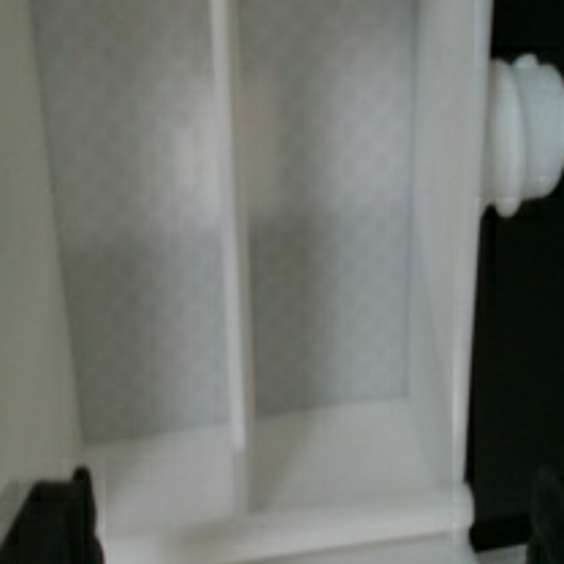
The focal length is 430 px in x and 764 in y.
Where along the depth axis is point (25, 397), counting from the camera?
13 cm
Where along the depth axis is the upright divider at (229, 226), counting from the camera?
11 cm
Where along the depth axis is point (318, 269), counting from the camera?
15 cm
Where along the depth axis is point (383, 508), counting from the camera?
11 cm
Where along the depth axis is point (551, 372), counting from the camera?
17 cm
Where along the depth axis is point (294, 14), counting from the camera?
14 cm
